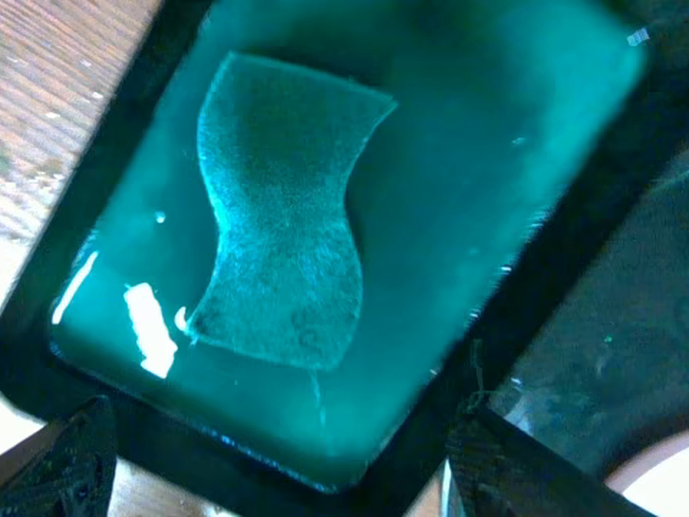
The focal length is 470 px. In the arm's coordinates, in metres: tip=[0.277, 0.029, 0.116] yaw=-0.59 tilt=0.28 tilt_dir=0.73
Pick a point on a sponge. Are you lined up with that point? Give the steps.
Sponge: pixel (280, 236)
Going straight down, the gripper lands at: (264, 298)
Offset right in the image ≈ 0.007 m
Offset up in the image ≈ 0.026 m
Image right, in the arm's axes = (cos(yaw), sin(yaw)) = (cos(-0.59), sin(-0.59)) = (0.831, -0.556)
Image up, in the arm's axes = (-sin(yaw), cos(yaw)) = (0.556, 0.831)
Move = offset right * image right + offset up * image up = 0.007 * (0.831, -0.556) + 0.026 * (0.556, 0.831) = (0.020, 0.018) m
Goal = tip + move = (0.277, 0.029) + (0.020, 0.018) = (0.297, 0.047) m
Distance to move = sqrt(0.020^2 + 0.018^2) = 0.027 m
Lined up (within 0.02 m)? 0.027 >= 0.02, so no
